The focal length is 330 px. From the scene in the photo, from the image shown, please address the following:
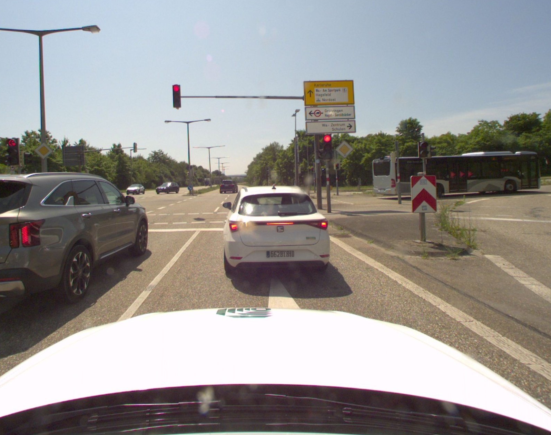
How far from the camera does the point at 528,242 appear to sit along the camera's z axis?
8.11 metres

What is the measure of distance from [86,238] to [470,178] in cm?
2612

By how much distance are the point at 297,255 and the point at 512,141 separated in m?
66.0

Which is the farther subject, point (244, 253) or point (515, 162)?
point (515, 162)

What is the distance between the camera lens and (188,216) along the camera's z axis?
14.8m

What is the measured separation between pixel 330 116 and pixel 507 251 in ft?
37.9

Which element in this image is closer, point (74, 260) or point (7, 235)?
point (7, 235)

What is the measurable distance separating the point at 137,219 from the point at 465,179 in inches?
943

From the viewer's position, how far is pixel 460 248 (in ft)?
22.8

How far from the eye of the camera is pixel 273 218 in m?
4.93

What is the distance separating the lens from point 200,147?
67.6m

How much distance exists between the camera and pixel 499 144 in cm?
5911

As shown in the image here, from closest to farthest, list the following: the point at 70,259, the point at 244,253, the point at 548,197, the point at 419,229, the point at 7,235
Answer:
the point at 7,235 → the point at 70,259 → the point at 244,253 → the point at 419,229 → the point at 548,197

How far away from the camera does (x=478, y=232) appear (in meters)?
9.27

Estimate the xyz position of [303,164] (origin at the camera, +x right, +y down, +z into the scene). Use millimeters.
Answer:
(4563, -9326, 59285)

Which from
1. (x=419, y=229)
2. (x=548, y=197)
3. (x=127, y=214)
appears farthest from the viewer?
(x=548, y=197)

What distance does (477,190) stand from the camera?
24.9 metres

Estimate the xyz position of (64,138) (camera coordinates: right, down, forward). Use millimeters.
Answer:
(-43799, -15838, 63075)

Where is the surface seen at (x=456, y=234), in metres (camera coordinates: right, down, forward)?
(4.19, 0.34, 8.53)

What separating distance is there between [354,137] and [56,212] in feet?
221

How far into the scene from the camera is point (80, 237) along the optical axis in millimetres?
4272

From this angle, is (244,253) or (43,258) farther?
(244,253)

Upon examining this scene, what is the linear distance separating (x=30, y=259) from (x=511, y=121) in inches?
3203
